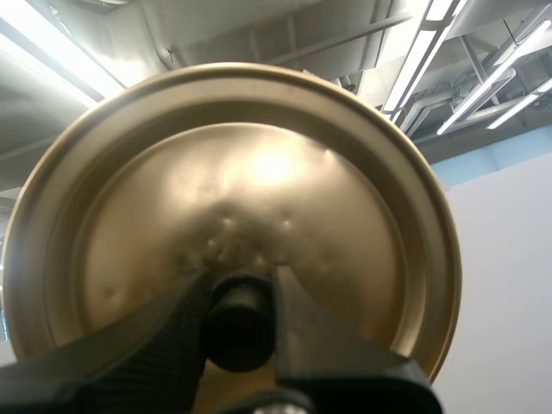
Please tell me whether the gold lid seen at x=260, y=165 or pixel x=282, y=23 is farther from the camera.
pixel x=282, y=23

Can you tell how far pixel x=399, y=17 is from the camera?
78.9 inches

From where this photo was taken, how far away is pixel x=150, y=271?
5.4 inches

How far away from the viewer does pixel x=210, y=45 sit?
74.8 inches

Let me know the depth of pixel x=397, y=316.
5.6 inches

Tell me the distance from the viewpoint to pixel x=171, y=82.
4.9 inches

